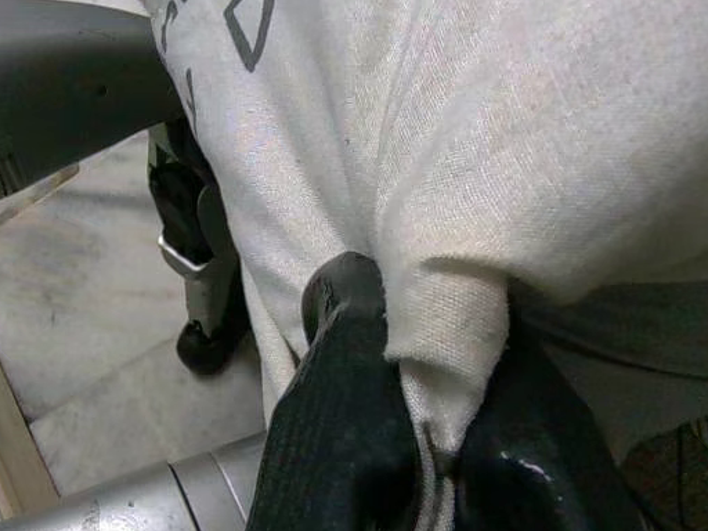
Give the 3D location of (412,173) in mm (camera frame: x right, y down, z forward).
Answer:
(7, -11, 66)

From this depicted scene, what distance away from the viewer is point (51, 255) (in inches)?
31.25

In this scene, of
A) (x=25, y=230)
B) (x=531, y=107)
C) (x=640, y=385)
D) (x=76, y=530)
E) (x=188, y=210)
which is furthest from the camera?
(x=25, y=230)

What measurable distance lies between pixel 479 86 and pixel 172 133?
0.400m

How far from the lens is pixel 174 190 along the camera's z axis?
48.4cm

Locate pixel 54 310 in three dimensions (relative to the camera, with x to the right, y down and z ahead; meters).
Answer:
(-0.405, 0.061, 0.768)

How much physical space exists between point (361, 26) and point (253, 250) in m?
0.063

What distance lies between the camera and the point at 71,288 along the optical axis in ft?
2.537

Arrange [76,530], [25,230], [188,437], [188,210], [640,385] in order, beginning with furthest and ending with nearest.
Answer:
[25,230], [188,437], [188,210], [76,530], [640,385]

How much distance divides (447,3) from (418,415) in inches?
1.94

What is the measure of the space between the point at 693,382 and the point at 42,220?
2.889ft

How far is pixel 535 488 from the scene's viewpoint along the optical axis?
0.179 feet

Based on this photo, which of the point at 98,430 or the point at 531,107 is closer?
the point at 531,107

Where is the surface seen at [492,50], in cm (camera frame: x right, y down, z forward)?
(1.5, -2.4, 6.1)

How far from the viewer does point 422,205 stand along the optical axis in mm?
61

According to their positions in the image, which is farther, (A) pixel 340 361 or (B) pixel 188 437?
(B) pixel 188 437

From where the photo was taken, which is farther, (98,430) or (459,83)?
(98,430)

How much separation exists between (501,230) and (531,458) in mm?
23

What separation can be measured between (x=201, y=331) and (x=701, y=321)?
66.9cm

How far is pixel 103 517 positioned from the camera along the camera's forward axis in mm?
178

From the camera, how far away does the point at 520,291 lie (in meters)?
0.060

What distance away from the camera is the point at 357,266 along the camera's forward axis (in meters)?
0.085

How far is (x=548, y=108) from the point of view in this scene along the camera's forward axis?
0.182ft
